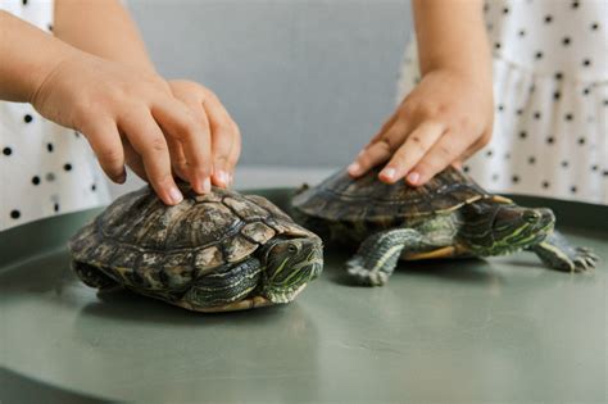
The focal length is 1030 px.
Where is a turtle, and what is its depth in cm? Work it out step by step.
Pixel: (427, 223)
Opposite edges: (294, 208), (597, 257)
Apparent span = sqrt((597 - 294)**2 + (257 - 208)**2) = 307 px
Real span ~ 19.0 cm
Depth = focal length * real span / apparent span = 1030 * 19.0 / 307 = 63.7 cm
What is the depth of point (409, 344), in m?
0.48
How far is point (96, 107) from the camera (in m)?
0.55
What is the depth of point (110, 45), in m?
0.71
